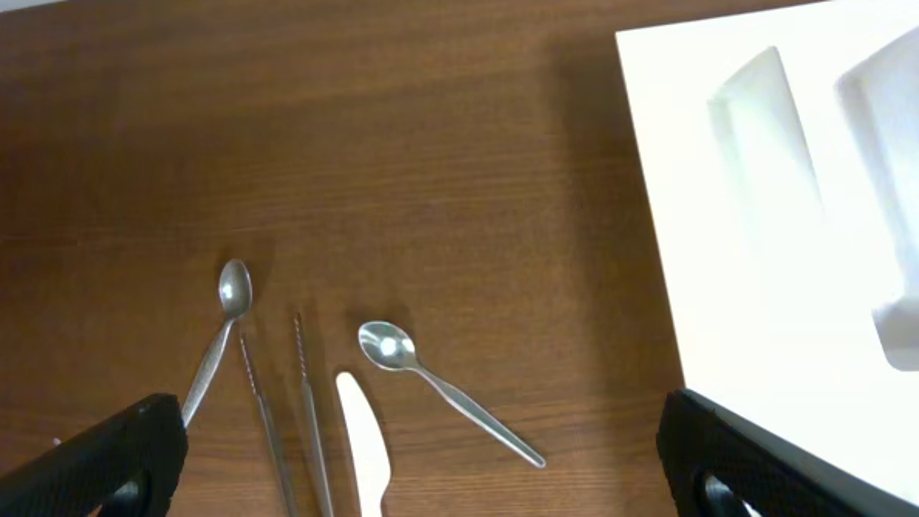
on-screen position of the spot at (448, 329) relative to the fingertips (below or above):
above
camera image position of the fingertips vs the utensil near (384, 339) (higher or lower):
lower
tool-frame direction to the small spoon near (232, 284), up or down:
down
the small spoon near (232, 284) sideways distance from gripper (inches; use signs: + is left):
5
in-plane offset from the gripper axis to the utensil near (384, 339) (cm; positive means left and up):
[3, -13]
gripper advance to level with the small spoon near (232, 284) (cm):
23
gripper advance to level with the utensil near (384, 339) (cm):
20
